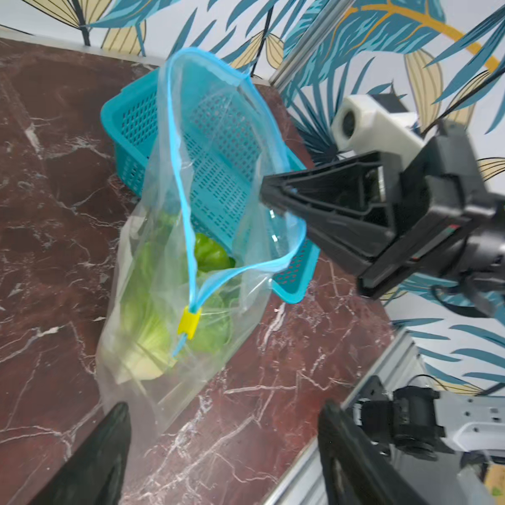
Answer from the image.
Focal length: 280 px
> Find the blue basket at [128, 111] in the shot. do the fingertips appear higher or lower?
In the shot, the fingertips appear lower than the blue basket at [128, 111].
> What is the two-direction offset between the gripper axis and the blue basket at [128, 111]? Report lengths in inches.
Move 5.0in to the left and 2.9in up.
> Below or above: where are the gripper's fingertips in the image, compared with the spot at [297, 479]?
The gripper's fingertips appear above the spot at [297, 479] in the image.
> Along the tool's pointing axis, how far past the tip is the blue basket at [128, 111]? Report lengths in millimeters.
Still 354mm.
